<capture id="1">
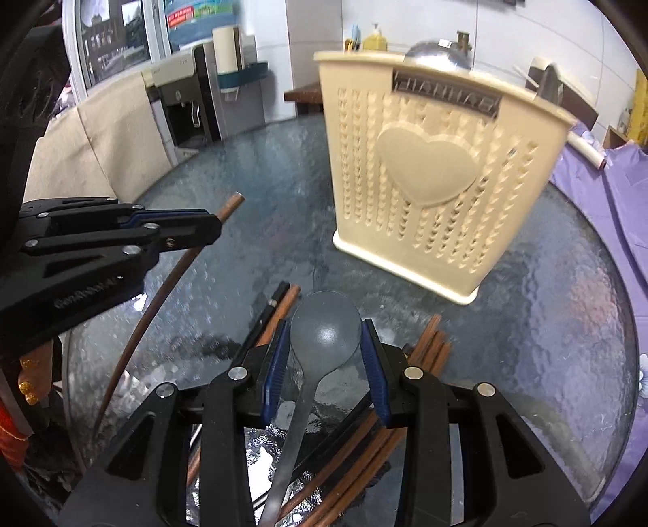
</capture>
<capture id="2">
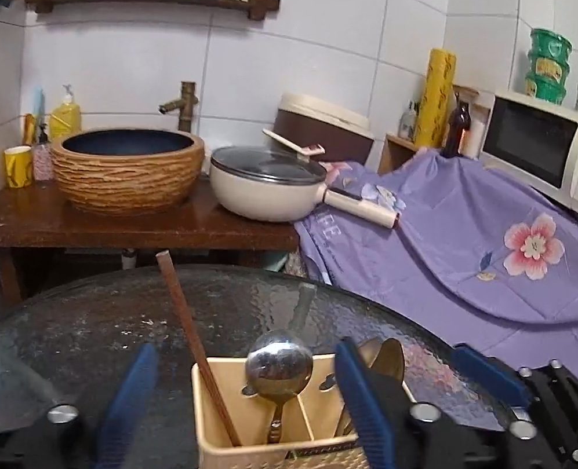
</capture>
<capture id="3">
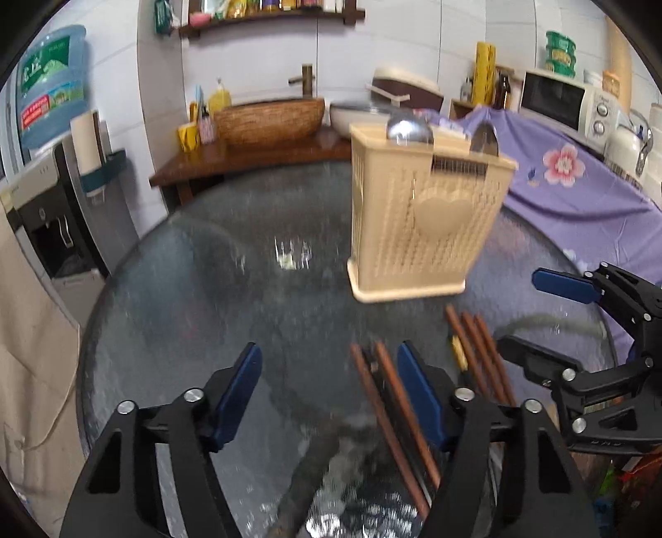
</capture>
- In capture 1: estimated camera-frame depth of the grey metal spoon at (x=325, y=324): 133 mm
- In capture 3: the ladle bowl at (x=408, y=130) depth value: 193 mm
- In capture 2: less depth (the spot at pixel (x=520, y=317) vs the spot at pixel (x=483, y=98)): the spot at pixel (x=520, y=317)
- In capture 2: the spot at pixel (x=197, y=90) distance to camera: 1023 mm
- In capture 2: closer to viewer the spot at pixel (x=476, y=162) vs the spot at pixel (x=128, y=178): the spot at pixel (x=128, y=178)
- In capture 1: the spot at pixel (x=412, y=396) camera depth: 69 mm
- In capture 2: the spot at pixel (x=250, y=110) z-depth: 1108 mm
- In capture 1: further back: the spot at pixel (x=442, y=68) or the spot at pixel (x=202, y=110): the spot at pixel (x=202, y=110)
